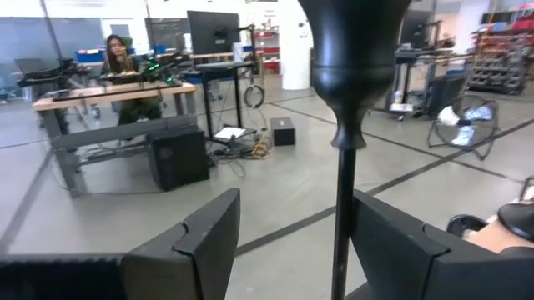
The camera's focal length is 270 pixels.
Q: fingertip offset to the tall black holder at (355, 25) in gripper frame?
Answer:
Right: 0.014 m / up: 0.063 m / back: 0.014 m
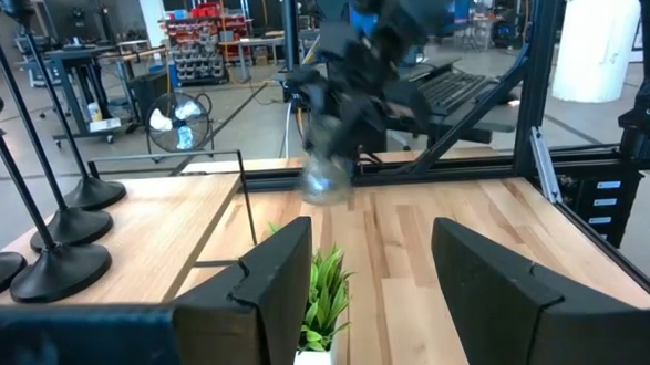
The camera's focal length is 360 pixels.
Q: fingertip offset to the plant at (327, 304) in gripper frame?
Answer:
Left: 0.023 m / down: 0.172 m / forward: 0.167 m
